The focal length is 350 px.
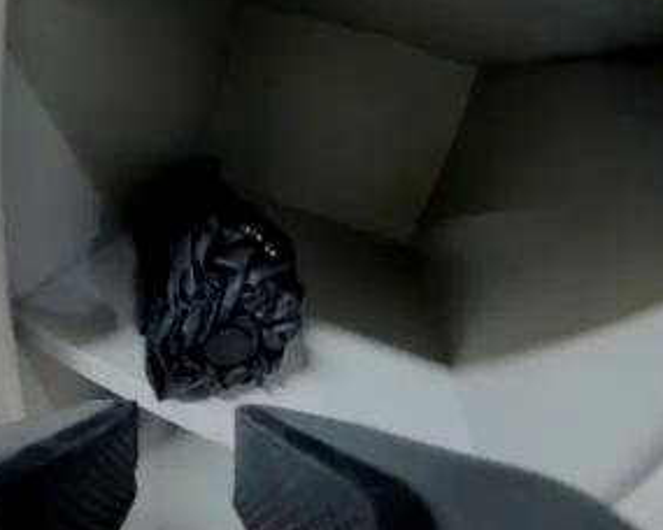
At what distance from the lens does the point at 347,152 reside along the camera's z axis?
458 mm

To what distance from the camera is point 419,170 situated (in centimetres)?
47.6

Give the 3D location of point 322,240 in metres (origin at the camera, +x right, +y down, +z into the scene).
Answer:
(-0.010, -0.028, 0.421)

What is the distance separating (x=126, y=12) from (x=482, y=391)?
34.5 centimetres

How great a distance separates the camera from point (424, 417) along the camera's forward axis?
0.782ft

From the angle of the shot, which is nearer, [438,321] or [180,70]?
[180,70]

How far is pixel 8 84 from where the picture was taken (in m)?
0.097

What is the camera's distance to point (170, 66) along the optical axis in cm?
24.9

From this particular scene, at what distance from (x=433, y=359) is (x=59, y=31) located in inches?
13.19

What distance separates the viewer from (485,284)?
1.003ft

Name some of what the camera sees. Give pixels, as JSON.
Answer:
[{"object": "umbrella", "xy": [217, 298]}]

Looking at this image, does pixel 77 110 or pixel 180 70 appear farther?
pixel 180 70

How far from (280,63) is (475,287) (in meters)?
0.330

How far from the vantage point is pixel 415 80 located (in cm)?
42.8

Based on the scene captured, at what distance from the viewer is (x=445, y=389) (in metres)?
0.270

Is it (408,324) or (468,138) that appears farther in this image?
(468,138)

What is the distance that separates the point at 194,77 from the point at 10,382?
317 millimetres

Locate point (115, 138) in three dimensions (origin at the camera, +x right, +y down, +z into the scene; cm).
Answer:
(-14.3, -8.9, 20.0)
